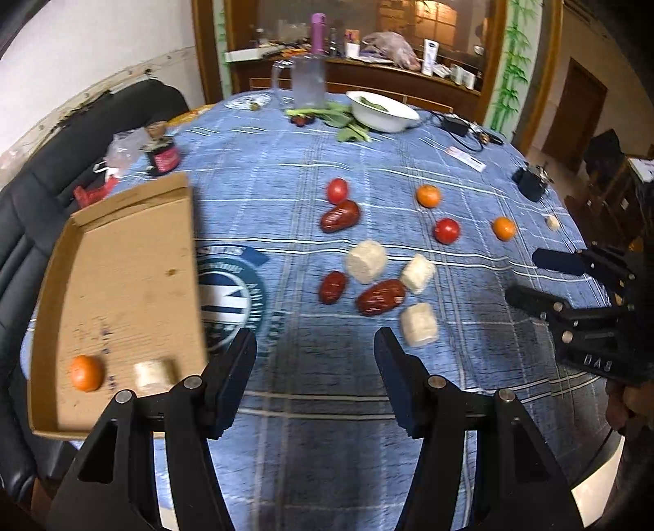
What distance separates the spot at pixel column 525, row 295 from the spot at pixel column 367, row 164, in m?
0.297
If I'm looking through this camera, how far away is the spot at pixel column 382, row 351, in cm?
10.2
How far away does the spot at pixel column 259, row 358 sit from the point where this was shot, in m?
0.186
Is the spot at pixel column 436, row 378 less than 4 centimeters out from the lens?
no
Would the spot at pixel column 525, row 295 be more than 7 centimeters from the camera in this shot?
yes
